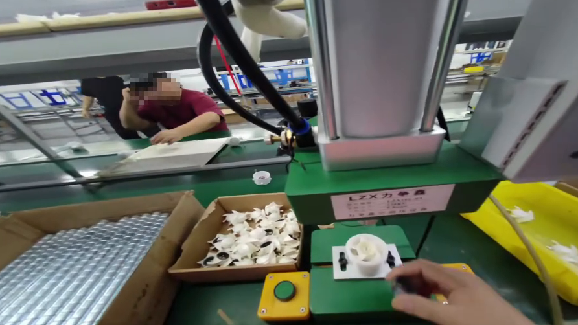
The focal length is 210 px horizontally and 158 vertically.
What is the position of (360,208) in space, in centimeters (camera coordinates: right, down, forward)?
(4.4, 3.7, 11.9)

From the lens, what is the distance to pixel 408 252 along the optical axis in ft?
0.981

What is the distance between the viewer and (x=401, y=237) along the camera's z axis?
0.323 m

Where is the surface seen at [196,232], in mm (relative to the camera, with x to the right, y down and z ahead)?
(-176, 181, 427)

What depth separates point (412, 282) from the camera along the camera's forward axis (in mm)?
194

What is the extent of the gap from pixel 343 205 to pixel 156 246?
0.363m

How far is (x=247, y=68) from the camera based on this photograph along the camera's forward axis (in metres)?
0.095

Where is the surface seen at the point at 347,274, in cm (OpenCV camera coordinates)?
(8.3, 21.5, 28.1)

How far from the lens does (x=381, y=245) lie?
26.7 centimetres

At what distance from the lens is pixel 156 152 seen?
1.021 m

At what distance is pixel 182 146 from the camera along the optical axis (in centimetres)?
105.1

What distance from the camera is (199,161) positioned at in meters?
0.906

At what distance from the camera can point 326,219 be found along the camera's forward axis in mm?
128

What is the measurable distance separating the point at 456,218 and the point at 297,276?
0.356 metres
